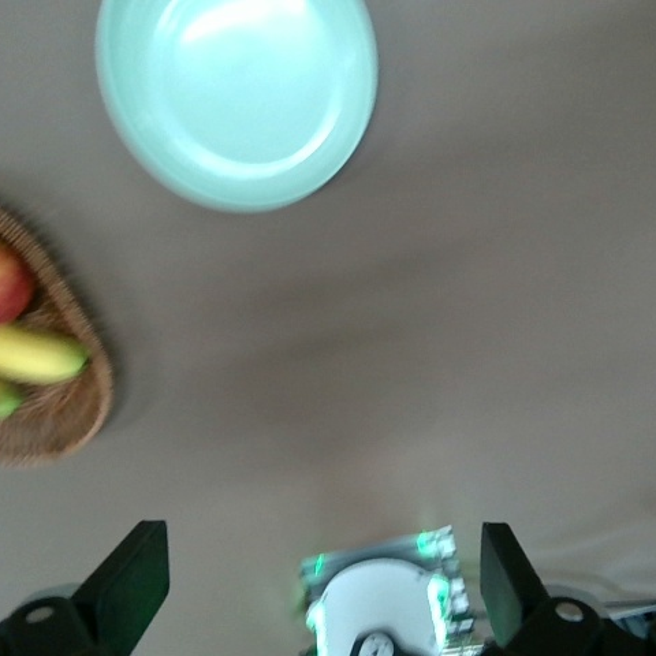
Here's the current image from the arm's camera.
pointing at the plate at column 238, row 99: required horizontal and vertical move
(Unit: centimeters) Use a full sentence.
The end effector points straight at the plate at column 238, row 99 after shifting 8.5 centimetres to the left and 22.3 centimetres up.

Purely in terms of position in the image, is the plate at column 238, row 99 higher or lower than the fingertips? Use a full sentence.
In the image, the plate at column 238, row 99 appears higher than the fingertips.

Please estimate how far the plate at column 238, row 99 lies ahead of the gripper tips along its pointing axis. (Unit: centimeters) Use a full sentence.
Along the gripper's pointing direction, the plate at column 238, row 99 lies ahead of the fingertips by 26.8 centimetres.

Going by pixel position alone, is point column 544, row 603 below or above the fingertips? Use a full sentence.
In the photo, point column 544, row 603 is below the fingertips.

